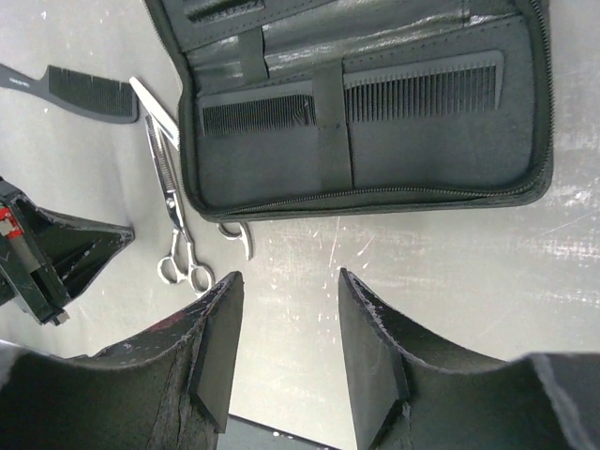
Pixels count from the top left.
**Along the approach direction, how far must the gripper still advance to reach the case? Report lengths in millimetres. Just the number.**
113

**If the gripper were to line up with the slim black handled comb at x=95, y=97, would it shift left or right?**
left

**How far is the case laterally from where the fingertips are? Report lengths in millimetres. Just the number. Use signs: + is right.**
18

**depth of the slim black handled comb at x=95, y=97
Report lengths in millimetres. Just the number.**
315

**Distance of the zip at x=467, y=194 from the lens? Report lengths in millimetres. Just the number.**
182

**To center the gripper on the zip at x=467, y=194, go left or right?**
right

